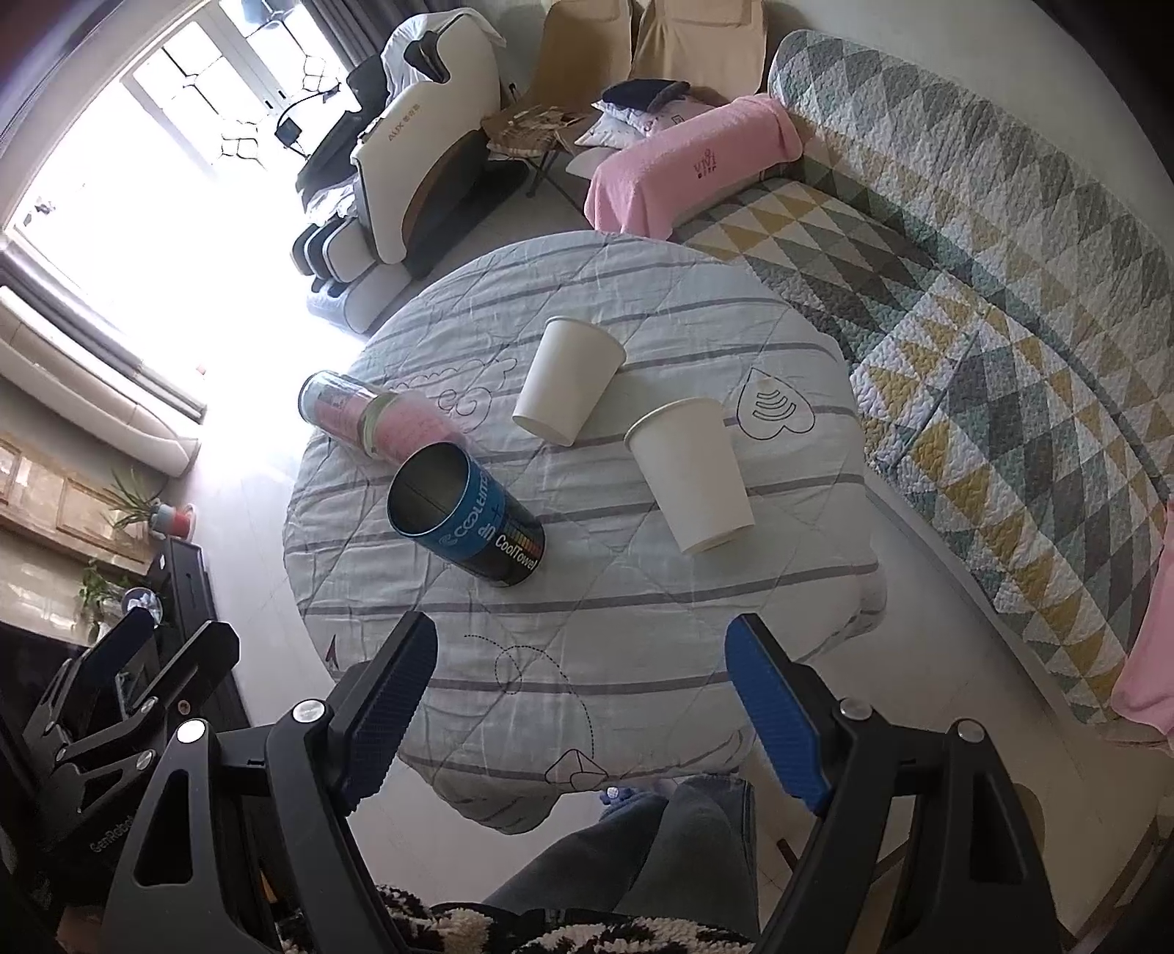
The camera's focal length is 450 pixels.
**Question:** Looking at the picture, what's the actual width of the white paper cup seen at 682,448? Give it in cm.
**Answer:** about 5.8 centimeters

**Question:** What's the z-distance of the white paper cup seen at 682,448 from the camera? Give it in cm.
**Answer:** about 28.1 centimeters

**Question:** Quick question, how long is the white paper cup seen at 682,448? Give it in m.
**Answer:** about 0.093 meters

